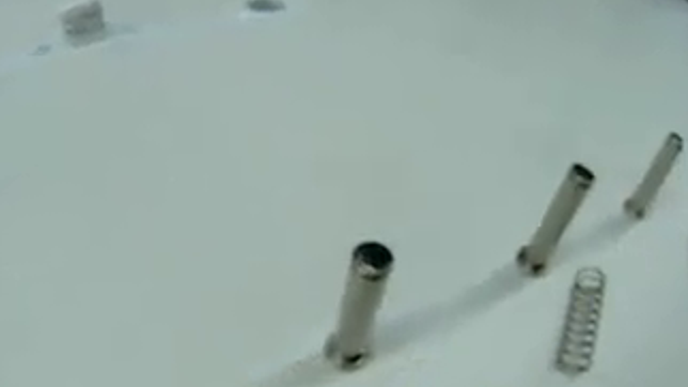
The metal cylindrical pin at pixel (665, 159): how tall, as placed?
54 mm.
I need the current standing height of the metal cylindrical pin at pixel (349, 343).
58 mm.
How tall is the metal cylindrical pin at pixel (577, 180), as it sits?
57 mm.
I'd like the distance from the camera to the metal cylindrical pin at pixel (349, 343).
149 mm.
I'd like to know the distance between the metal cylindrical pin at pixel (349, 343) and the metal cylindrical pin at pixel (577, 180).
109 mm.
